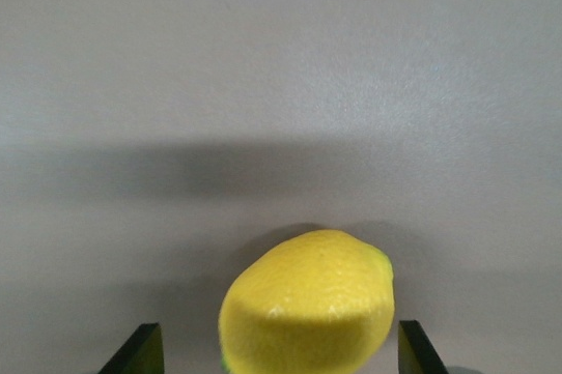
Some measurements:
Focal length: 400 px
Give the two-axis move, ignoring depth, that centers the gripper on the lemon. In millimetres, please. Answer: 11 millimeters right and 16 millimeters up should do it.
